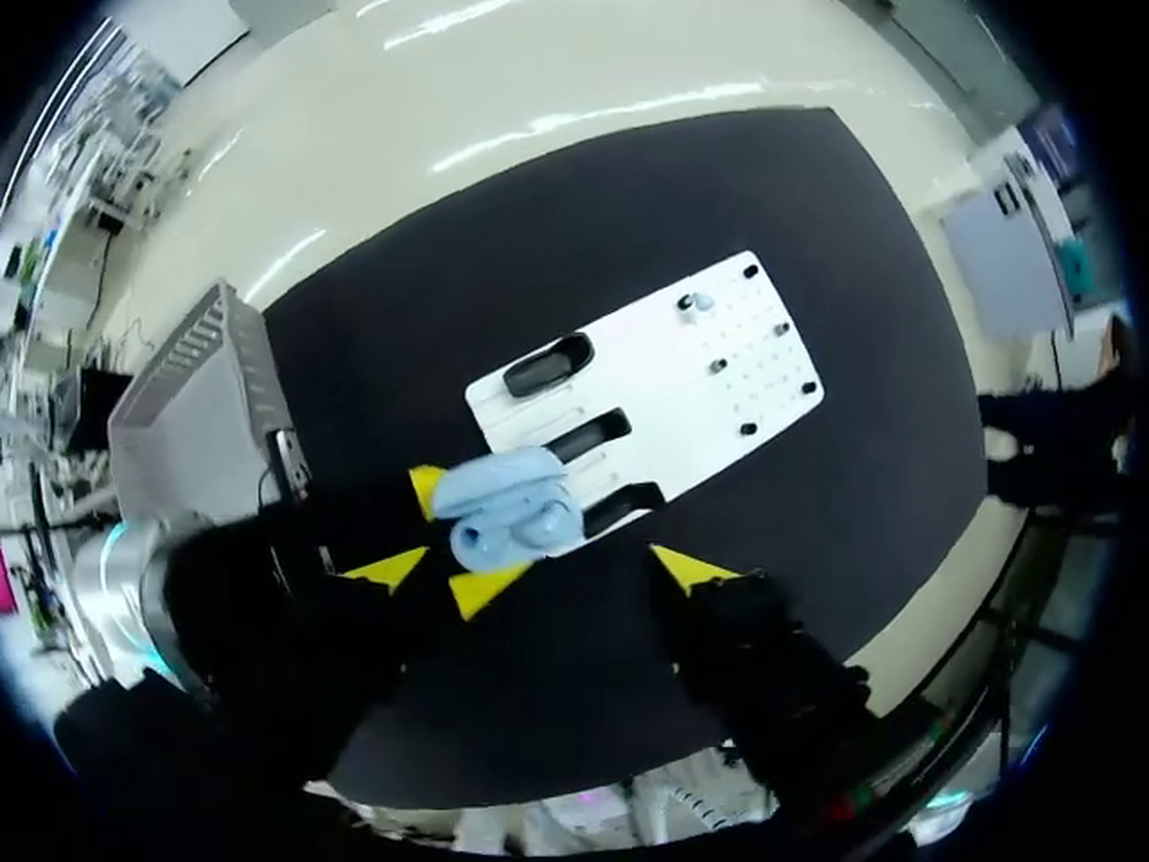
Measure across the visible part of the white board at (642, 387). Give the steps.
Real size ≈ 15.9 cm
Edges: (608, 315), (690, 489)
Size in pixels = √((690 - 608)² + (489 - 315)²) = 192 px
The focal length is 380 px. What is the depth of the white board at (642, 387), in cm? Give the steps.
Depth = focal length · real size / size in pixels = 380 · 15.9 / 192 = 31.5 cm
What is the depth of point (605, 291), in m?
0.310
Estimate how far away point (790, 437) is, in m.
0.303
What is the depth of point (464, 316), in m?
0.311
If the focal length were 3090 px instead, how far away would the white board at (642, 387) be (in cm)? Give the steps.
Depth = focal length · real size / size in pixels = 3090 · 15.9 / 192 = 255.9 cm
